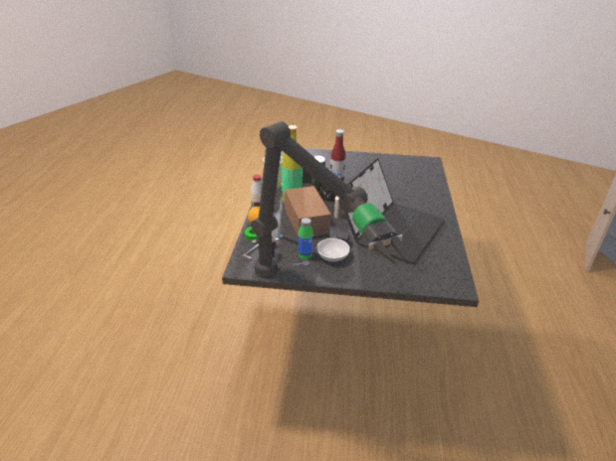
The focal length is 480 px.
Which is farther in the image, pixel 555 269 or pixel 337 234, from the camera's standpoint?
pixel 555 269

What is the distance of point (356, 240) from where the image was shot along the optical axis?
5.376 feet

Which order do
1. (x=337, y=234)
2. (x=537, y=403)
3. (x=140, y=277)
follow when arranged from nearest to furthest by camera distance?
1. (x=337, y=234)
2. (x=537, y=403)
3. (x=140, y=277)

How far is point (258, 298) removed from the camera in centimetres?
231.0

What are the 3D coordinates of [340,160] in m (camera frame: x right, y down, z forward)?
(0.131, -0.279, 1.908)

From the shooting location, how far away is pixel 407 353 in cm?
205.1

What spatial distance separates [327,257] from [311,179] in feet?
1.62

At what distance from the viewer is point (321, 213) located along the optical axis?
1.65m

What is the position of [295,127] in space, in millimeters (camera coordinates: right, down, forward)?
(-46, -367, 1708)

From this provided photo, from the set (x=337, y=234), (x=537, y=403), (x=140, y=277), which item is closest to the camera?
(x=337, y=234)

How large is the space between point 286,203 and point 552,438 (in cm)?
129.2

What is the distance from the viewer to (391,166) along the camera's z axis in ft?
7.01

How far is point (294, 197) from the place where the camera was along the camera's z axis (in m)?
1.73

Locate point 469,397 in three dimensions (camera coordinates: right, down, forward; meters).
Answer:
(0.628, 0.653, 1.873)

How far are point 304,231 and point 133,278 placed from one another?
126.0cm

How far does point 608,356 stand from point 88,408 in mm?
2131

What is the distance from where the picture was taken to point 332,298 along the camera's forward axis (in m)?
2.32

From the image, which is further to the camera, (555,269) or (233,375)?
(555,269)

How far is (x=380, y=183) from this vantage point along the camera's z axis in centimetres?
179.3

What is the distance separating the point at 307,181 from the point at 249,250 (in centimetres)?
51.4

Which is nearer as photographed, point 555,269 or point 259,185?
point 259,185

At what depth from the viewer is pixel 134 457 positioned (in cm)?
164.8

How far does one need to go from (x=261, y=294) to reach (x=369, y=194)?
0.87 m
